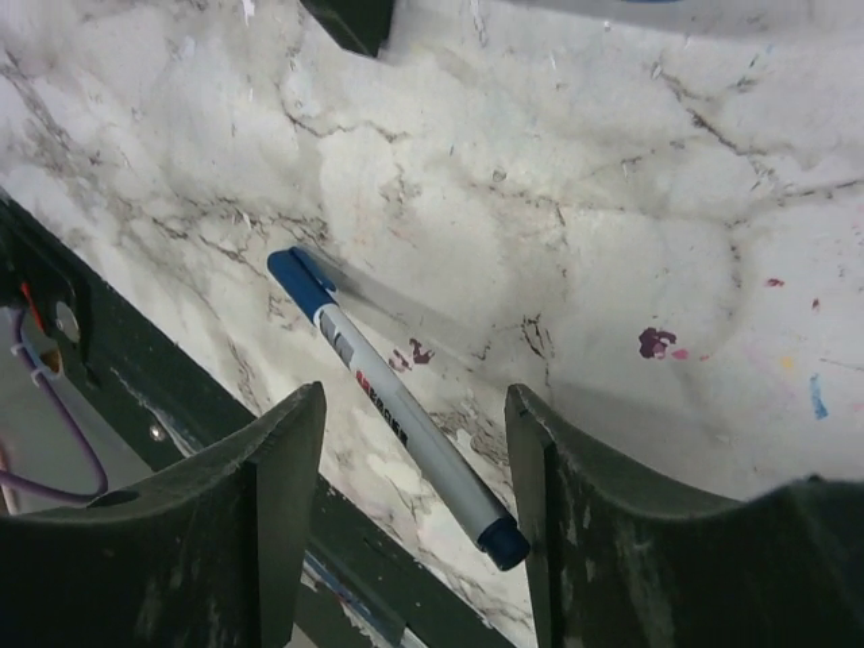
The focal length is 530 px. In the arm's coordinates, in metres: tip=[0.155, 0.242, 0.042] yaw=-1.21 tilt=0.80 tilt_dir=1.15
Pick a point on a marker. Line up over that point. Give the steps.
Marker: pixel (354, 354)
Spot straight below the gripper: (415, 397)
Gap right in the picture: about -0.025 m
Gap up in the picture: about 0.006 m
Picture right, in the arm's axes = (cos(yaw), sin(yaw)) = (cos(-1.21), sin(-1.21)) = (0.353, -0.936)
Picture up, in the arm's axes = (-sin(yaw), cos(yaw)) = (0.936, 0.353)
Move = gap right * picture right + gap up * picture up = -0.025 * (0.353, -0.936) + 0.006 * (0.936, 0.353) = (-0.003, 0.026) m
Goal = tip + move = (0.155, 0.242) + (-0.003, 0.026) = (0.152, 0.268) m
Distance to move = sqrt((-0.003)^2 + 0.026^2) = 0.026 m
Lined up already (within 0.02 m)? 0.026 >= 0.02, so no
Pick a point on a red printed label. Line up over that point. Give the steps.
Red printed label: pixel (382, 398)
Spot straight below the gripper: (415, 397)
Gap right in the picture: about -0.009 m
Gap up in the picture: about -0.002 m
Picture right, in the arm's axes = (cos(yaw), sin(yaw)) = (cos(-1.21), sin(-1.21)) = (0.353, -0.936)
Picture up, in the arm's axes = (-sin(yaw), cos(yaw)) = (0.936, 0.353)
Move = gap right * picture right + gap up * picture up = -0.009 * (0.353, -0.936) + (-0.002) * (0.936, 0.353) = (-0.005, 0.008) m
Goal = tip + move = (0.155, 0.242) + (-0.005, 0.008) = (0.150, 0.250) m
Distance to move = sqrt((-0.005)^2 + 0.008^2) = 0.009 m
Lined up already (within 0.02 m)? 0.009 < 0.02, so yes
